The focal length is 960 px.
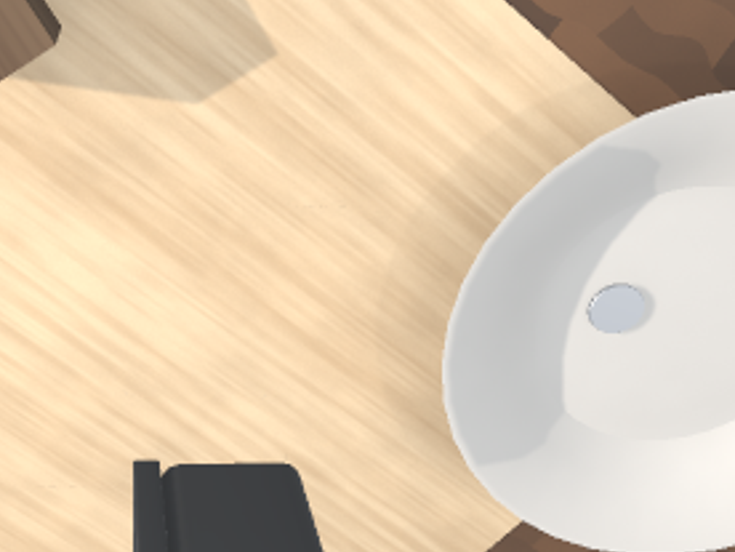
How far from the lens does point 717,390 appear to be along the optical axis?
0.45 metres

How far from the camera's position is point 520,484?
16.84 inches

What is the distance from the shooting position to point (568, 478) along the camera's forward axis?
44.0 centimetres

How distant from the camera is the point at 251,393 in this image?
1.331 ft

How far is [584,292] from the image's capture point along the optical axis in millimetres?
414

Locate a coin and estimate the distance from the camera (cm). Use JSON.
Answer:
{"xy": [616, 308], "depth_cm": 41.8}

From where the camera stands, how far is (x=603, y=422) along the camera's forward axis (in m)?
0.44
